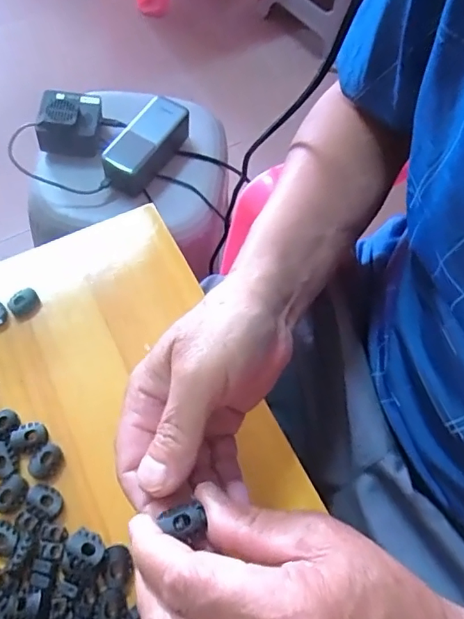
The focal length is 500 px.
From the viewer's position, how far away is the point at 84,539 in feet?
0.971

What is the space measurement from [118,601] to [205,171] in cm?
51.9

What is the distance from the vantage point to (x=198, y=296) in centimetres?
40.0

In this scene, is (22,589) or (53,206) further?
(53,206)

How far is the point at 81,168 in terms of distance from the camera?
0.656 meters

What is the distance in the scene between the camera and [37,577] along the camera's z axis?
0.957 feet

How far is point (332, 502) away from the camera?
413mm

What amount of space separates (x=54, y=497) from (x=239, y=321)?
16.2cm

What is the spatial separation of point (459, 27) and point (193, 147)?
1.491 ft

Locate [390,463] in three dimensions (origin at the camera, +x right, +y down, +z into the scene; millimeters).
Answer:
(114, 111, 395)

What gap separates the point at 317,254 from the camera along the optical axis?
1.049 ft

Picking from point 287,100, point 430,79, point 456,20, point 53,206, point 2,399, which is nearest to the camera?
point 456,20

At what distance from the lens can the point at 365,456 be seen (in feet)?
1.346

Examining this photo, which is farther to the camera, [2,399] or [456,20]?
[2,399]

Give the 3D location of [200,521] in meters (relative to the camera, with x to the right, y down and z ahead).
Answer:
(-0.016, 0.096, 0.242)

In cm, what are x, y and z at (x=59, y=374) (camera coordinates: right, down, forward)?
(-12.3, 4.5, 35.3)

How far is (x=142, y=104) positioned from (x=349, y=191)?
0.503 metres

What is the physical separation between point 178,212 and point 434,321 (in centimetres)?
37.9

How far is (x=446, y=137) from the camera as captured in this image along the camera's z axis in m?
0.276

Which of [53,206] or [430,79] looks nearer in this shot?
[430,79]

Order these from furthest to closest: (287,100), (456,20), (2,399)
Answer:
(287,100) → (2,399) → (456,20)

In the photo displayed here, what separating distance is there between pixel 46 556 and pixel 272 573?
0.158 m

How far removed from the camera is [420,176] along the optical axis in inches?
12.04
